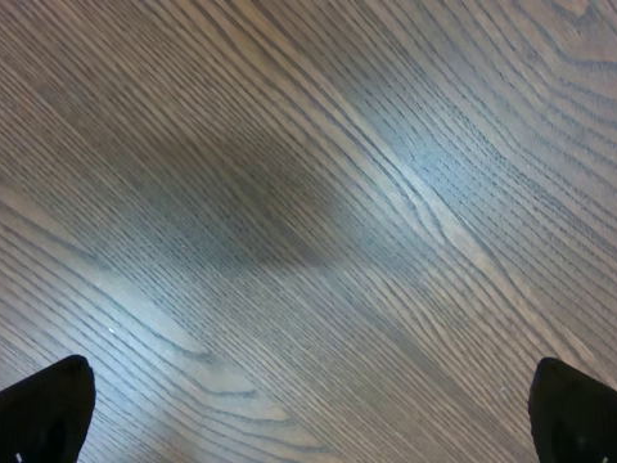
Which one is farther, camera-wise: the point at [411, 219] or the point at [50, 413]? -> The point at [411, 219] is further.
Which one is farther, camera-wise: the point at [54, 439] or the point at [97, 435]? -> The point at [97, 435] is further.
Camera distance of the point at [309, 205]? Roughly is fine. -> 0.23 meters, roughly.
